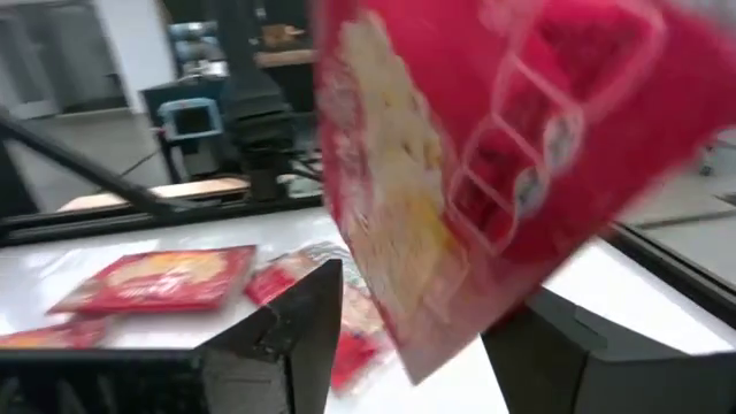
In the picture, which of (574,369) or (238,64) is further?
(238,64)

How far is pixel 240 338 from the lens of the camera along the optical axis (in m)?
0.060

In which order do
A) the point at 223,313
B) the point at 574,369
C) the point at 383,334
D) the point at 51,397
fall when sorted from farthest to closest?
the point at 223,313 > the point at 383,334 > the point at 574,369 > the point at 51,397

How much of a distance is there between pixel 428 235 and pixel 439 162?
1.9 cm

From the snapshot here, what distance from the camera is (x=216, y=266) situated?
14.62 inches

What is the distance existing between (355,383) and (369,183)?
18.8cm

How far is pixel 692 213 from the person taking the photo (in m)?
2.021

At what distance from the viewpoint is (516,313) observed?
0.076 metres

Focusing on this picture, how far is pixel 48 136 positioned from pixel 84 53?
15.994ft

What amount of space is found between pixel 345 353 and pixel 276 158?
314 mm

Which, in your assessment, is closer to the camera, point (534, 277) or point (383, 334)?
point (534, 277)

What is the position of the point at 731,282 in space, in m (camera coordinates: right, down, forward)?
(0.276, 0.056, 0.280)

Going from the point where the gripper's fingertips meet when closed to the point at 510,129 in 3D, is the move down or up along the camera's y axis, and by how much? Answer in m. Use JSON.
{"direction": "up", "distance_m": 0.032}

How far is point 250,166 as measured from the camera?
495 mm

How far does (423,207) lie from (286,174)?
454mm

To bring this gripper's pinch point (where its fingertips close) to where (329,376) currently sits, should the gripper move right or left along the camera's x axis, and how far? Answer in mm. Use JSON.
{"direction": "left", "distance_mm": 20}

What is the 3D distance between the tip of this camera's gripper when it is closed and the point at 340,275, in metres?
0.020

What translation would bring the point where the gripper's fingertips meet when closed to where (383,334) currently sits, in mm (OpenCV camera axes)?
(0, 78, 177)

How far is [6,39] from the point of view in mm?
3951

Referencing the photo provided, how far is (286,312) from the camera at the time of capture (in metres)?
0.070

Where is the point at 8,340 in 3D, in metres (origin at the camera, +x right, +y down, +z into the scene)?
(-0.289, 0.106, 0.295)

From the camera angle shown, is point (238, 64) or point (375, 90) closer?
point (375, 90)

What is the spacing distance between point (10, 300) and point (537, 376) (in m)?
0.496

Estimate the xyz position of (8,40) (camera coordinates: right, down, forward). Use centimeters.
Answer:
(-386.9, -180.2, 395.5)

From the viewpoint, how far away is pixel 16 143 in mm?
432

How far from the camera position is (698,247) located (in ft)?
5.701

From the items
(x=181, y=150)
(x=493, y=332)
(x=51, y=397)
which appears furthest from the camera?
(x=181, y=150)
